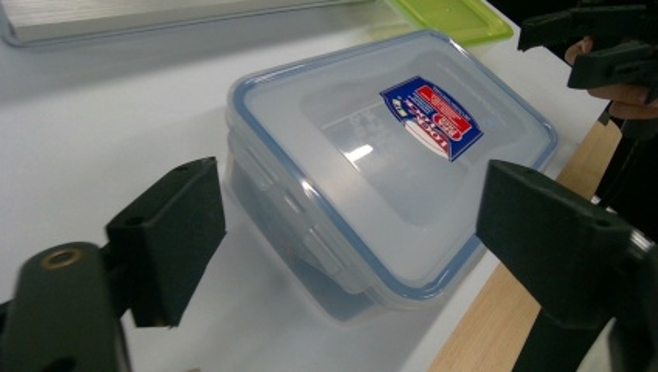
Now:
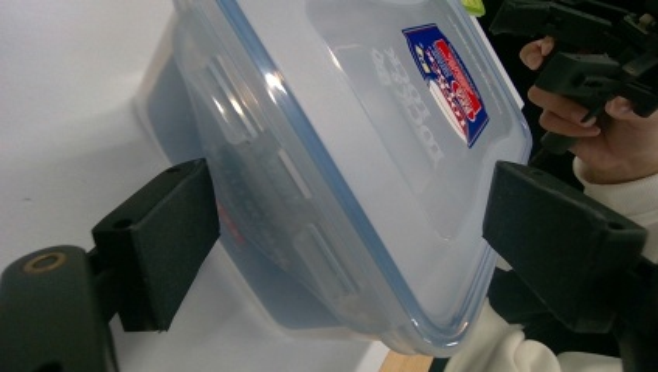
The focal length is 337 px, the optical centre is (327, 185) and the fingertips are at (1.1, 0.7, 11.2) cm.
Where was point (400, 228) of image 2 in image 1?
[376, 223]
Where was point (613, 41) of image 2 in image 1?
[652, 20]
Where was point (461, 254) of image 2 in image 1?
[438, 237]
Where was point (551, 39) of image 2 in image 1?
[589, 37]
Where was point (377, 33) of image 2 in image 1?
[358, 99]
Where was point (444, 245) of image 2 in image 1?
[419, 232]
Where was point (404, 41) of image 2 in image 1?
[381, 100]
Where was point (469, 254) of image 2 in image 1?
[447, 237]
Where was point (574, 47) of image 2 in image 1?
[615, 37]
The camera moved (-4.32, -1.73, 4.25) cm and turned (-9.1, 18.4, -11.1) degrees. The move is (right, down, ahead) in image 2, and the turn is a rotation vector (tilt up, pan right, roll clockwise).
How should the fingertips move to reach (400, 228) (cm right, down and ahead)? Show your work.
Match in image 1: (376, 223)
Lens distortion: small
With the camera's turn undone = (376, 223) rotated by (9.1, -18.4, 11.1) degrees = (264, 167)
Parallax in x = 264 - 400 = -136 px
Pixels from centre = 264 - 327 = -63 px
Depth = (focal length · move right - pixels from centre · move ahead) / parallax = (337 · (-4.32) - (-63) · 4.25) / (-136) = (-1455.84 - (-267.75)) / (-136) = -1188.09 / (-136) = 8.7 cm
Right of the camera = (x - centre x) · depth / focal length = (400 - 327) · 8.7 / 337 = 1.9 cm
Down from the camera = (y - centre y) · depth / focal length = (228 - 185) · 8.7 / 337 = 1.1 cm
From the fingertips = (right, down, depth) - fingertips = (1.9, 1.1, 8.7) - (1.1, 0.7, 11.2) = (0.8, 0.4, -2.5) cm
Between the fingers? maybe
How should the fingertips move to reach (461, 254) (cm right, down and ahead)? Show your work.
Match in image 1: (438, 237)
Lens distortion: small
With the camera's turn undone = (438, 237) rotated by (9.1, -18.4, 11.1) degrees = (320, 191)
Parallax in x = 320 - 461 = -141 px
Pixels from centre = 320 - 327 = -7 px
Depth = (focal length · move right - pixels from centre · move ahead) / parallax = (337 · (-4.32) - (-7) · 4.25) / (-141) = (-1455.84 - (-29.75)) / (-141) = -1426.09 / (-141) = 10.1 cm
Right of the camera = (x - centre x) · depth / focal length = (461 - 327) · 10.1 / 337 = 4.0 cm
Down from the camera = (y - centre y) · depth / focal length = (254 - 185) · 10.1 / 337 = 2.1 cm
From the fingertips = (right, down, depth) - fingertips = (4.0, 2.1, 10.1) - (1.1, 0.7, 11.2) = (2.9, 1.4, -1.1) cm
Between the fingers? maybe
